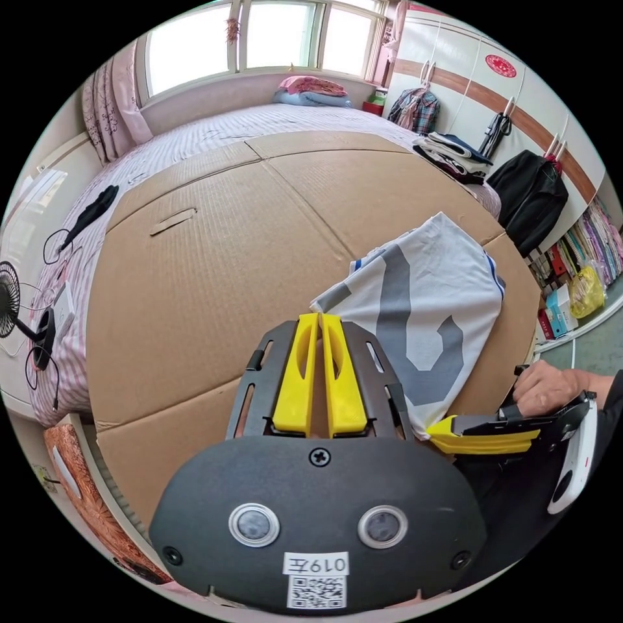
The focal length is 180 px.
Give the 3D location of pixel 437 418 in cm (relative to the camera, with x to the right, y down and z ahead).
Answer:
(15.3, 12.8, 17.5)

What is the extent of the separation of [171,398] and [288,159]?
583 mm

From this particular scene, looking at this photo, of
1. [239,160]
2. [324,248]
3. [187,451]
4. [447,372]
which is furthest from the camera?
[239,160]

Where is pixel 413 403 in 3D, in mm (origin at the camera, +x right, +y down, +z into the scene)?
(115, 102, 179)

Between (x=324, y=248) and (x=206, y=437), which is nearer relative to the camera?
(x=206, y=437)

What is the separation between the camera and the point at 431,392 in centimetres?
18.7

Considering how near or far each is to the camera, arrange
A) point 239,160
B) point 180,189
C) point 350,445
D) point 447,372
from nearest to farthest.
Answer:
point 350,445 < point 447,372 < point 180,189 < point 239,160

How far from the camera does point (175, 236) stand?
10.27 inches

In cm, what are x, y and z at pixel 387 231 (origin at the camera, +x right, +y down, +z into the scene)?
(13.2, -15.2, 29.4)

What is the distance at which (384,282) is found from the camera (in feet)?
0.709

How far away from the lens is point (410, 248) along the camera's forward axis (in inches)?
9.19

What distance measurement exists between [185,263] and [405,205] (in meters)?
0.455

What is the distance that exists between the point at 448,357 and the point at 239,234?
0.362 m

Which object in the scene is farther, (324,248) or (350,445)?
(324,248)

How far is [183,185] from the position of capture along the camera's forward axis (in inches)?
12.96

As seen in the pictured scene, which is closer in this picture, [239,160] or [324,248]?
[324,248]

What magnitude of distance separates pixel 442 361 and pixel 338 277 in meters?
0.184

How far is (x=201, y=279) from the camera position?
23.0 centimetres

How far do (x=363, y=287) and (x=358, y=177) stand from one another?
13.87 inches

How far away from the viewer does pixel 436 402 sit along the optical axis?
18.3 cm

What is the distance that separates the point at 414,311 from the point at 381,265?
0.242 feet

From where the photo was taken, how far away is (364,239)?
0.920 ft

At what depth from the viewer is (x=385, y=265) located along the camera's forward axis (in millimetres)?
217
